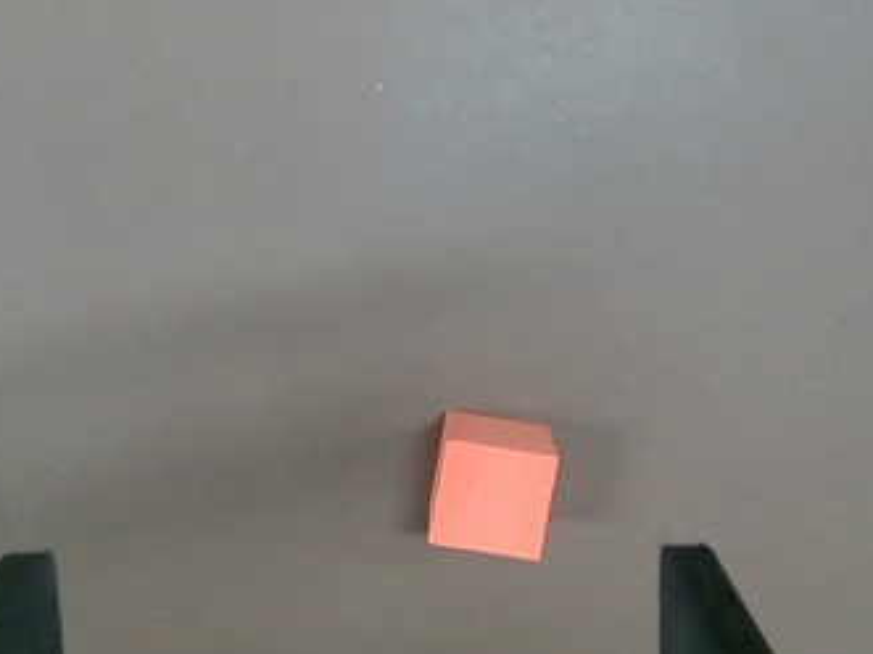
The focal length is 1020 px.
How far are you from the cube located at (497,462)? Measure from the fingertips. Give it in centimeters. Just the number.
40.0

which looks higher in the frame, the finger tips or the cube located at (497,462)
the cube located at (497,462)

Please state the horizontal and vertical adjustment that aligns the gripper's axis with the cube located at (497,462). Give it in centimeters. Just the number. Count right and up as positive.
(5.0, -13.2)

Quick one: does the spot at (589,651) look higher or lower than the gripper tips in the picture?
lower

